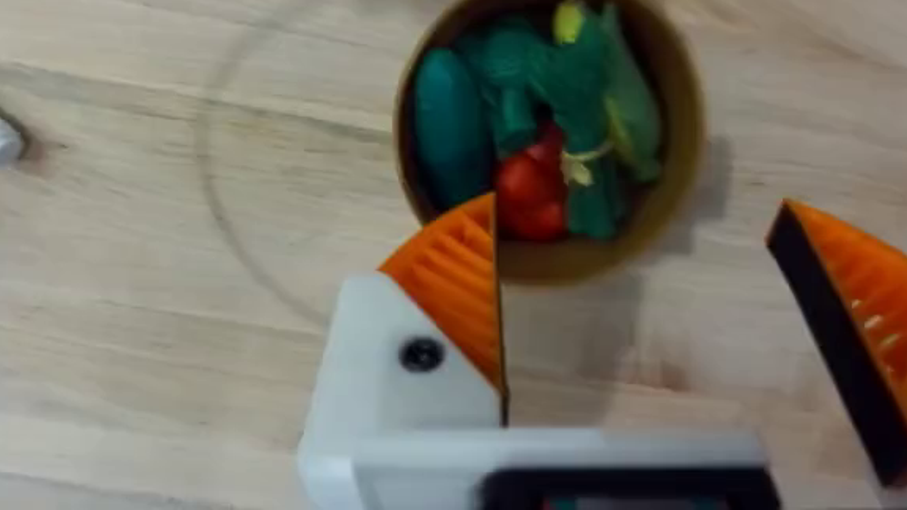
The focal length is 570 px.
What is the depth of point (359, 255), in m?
0.364
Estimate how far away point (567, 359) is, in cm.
37.1
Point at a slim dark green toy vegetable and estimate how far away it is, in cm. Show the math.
Location: (449, 129)
Edges: (414, 134), (486, 120)
Apparent span = √((486 − 414)² + (134 − 120)²) = 73 px
Real span ≈ 3.7 cm
Depth = focal length × real span / apparent span = 570 × 3.7 / 73 = 28.9 cm
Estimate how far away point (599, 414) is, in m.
0.375
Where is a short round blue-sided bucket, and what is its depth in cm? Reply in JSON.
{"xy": [545, 117], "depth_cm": 29.6}
